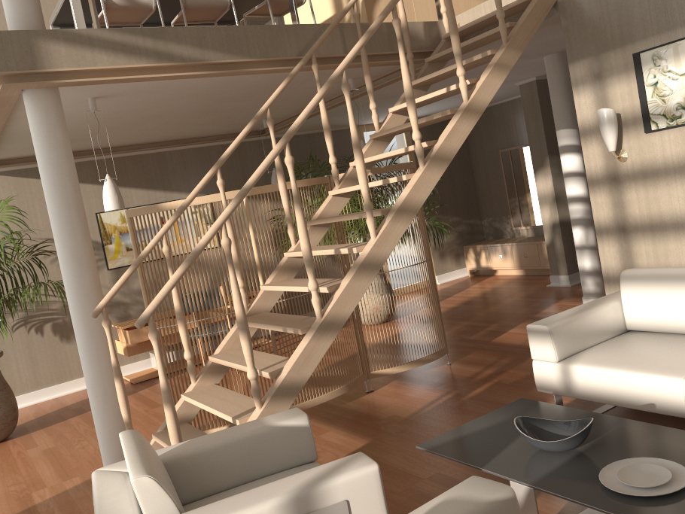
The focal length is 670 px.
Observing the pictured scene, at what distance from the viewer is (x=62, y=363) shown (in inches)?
275

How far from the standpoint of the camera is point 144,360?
292 inches

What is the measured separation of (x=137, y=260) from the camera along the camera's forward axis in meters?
3.85

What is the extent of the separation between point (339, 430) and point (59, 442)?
242 centimetres

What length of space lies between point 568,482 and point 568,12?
3173 mm

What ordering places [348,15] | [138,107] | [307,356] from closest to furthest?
[307,356], [138,107], [348,15]

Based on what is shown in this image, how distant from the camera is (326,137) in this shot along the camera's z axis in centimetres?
455

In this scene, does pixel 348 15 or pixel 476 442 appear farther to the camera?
pixel 348 15

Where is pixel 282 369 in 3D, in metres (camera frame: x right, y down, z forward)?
(-0.30, 0.56, 3.34)

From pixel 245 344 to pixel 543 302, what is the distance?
462 centimetres

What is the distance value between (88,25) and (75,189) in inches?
104

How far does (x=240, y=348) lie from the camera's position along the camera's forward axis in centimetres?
409

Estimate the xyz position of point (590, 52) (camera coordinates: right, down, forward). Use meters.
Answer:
(1.60, -1.32, 4.29)

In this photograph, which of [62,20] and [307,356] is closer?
[307,356]

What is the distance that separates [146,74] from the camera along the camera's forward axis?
160 inches

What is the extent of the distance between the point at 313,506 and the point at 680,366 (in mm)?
1977

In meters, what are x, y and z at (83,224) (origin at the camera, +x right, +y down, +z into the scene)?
(-1.54, -0.19, 3.95)

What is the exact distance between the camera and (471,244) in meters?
9.73

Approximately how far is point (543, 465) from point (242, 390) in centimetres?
358

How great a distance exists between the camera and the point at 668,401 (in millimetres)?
3087

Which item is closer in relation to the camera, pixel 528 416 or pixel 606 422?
pixel 606 422

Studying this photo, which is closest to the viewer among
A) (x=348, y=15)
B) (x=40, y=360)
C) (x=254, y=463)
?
(x=254, y=463)

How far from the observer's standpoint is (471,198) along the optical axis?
10.1m
